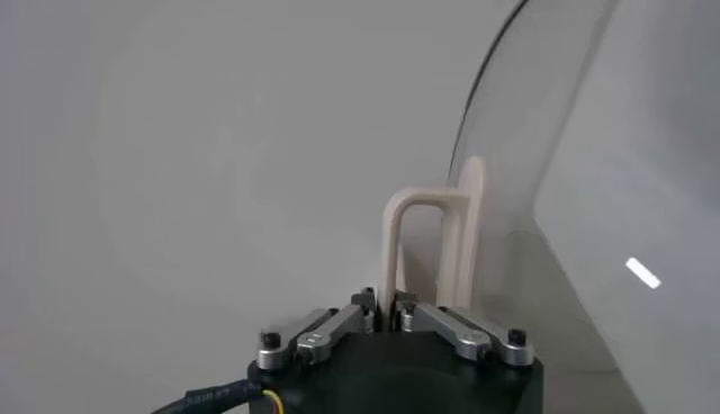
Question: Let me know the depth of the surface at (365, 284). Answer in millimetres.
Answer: 697 millimetres

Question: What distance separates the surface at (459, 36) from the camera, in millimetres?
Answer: 465 millimetres

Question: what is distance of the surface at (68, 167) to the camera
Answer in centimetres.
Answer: 59.7 centimetres

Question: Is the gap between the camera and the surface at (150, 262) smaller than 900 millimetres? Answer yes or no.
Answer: Yes

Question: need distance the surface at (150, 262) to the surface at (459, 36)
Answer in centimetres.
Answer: 64.2 centimetres

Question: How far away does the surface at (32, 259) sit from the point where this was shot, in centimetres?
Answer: 68.2 centimetres

